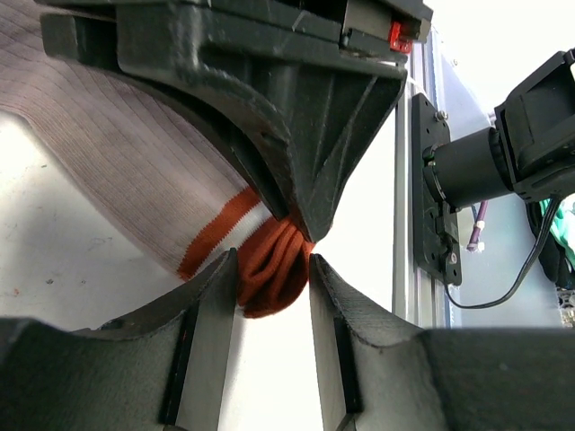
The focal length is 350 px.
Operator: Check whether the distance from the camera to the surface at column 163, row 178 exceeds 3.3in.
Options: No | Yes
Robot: Yes
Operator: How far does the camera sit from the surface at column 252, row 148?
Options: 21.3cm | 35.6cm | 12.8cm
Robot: 12.8cm
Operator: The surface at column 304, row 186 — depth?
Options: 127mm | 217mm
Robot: 127mm
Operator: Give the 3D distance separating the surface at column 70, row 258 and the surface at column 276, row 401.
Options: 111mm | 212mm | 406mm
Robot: 111mm
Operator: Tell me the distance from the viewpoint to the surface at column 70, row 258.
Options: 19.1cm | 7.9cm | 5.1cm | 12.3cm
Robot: 12.3cm
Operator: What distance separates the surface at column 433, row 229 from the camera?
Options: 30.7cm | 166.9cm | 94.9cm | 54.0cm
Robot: 30.7cm
